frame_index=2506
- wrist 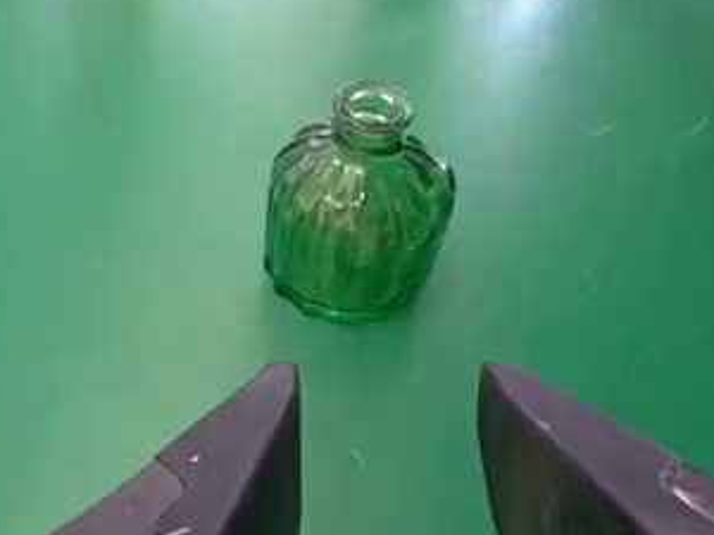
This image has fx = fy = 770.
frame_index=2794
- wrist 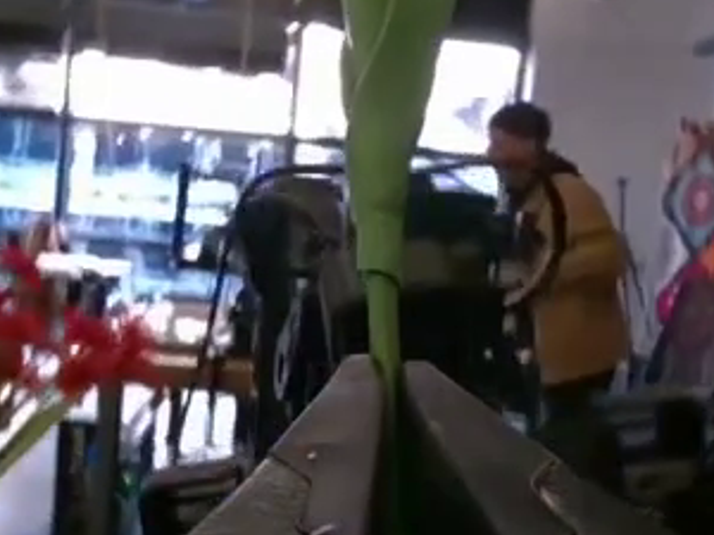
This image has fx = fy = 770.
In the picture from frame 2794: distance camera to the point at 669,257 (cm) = 367
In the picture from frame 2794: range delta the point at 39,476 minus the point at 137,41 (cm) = -114
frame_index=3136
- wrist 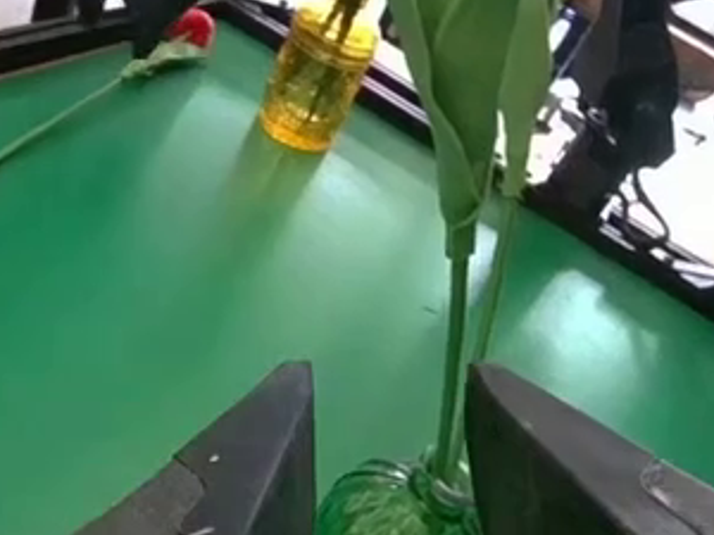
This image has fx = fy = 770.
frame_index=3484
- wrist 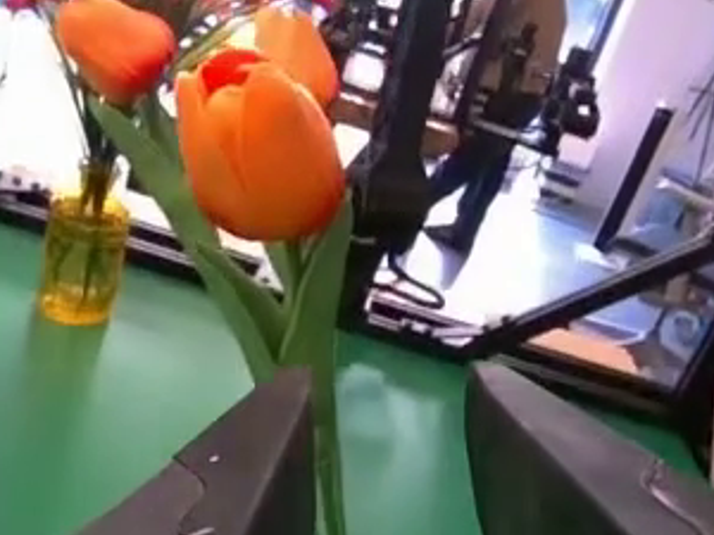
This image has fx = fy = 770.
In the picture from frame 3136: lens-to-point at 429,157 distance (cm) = 66
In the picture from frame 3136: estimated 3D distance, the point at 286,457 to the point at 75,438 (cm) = 26
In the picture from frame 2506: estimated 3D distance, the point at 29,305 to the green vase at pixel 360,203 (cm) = 13
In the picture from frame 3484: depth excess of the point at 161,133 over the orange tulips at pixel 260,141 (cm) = 13
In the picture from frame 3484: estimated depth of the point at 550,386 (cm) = 77
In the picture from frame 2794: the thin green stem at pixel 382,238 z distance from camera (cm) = 11
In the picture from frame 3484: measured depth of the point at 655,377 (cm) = 85
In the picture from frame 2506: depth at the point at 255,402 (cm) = 9
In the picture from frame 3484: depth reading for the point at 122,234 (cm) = 60
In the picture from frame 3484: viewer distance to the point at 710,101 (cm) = 457
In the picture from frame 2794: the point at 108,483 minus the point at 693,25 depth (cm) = -225
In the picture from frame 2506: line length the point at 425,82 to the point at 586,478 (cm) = 34
